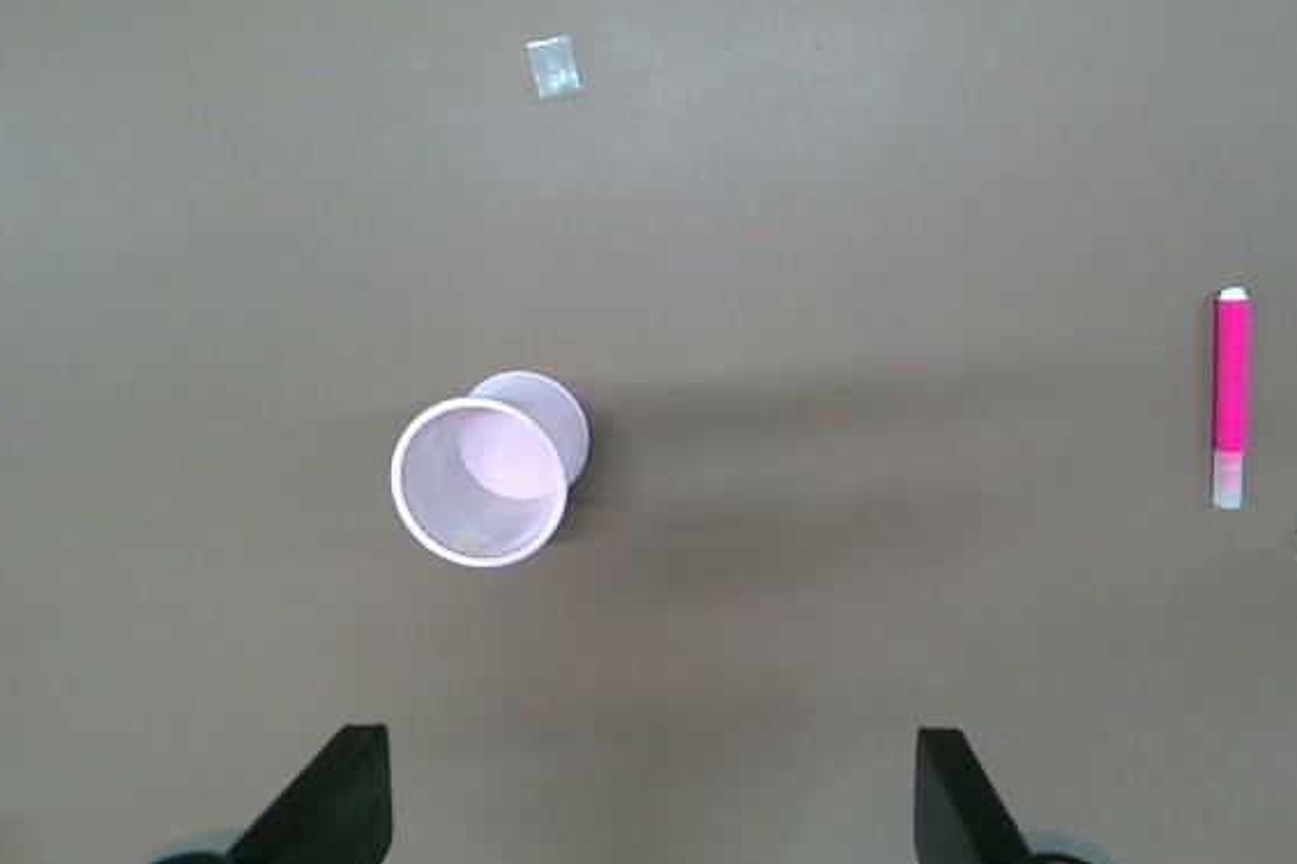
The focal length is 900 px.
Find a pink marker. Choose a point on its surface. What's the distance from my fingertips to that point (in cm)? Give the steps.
Where the fingertips would meet: pixel (656, 748), depth ≈ 16.4 cm
Pink marker: pixel (1229, 390), depth ≈ 51.9 cm
Ahead = object depth - fingertip depth = 51.9 - 16.4 = 35.5 cm
Right of the fingertips ≈ 31.3 cm
Down from the fingertips ≈ -7.4 cm
Straight-line distance = sqrt(ahead^2 + right^2 + down^2) = sqrt(35.5^2 + 31.3^2 + (-7.4)^2) = 47.9 cm
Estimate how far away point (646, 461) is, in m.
0.55
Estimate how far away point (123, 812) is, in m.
0.63
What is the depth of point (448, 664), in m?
0.59
